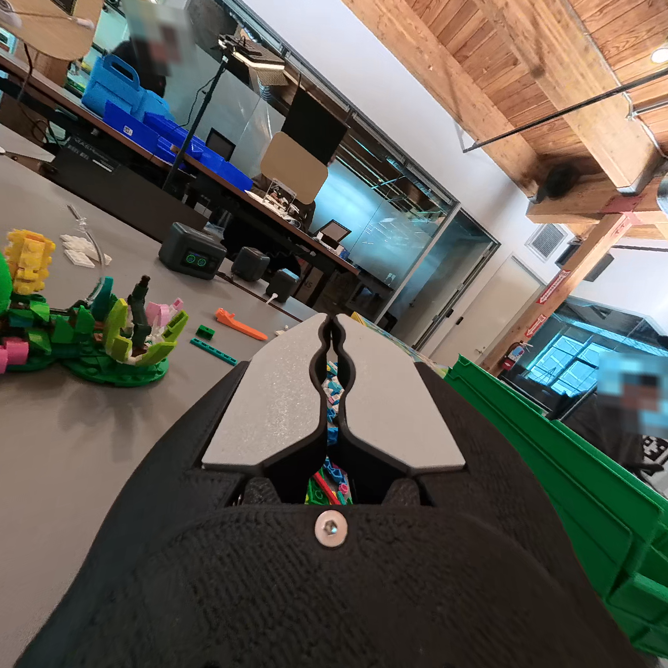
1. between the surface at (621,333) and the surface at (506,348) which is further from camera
surface at (621,333)
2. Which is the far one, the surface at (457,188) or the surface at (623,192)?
surface at (457,188)
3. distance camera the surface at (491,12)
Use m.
2.23
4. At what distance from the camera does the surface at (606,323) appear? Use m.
4.51
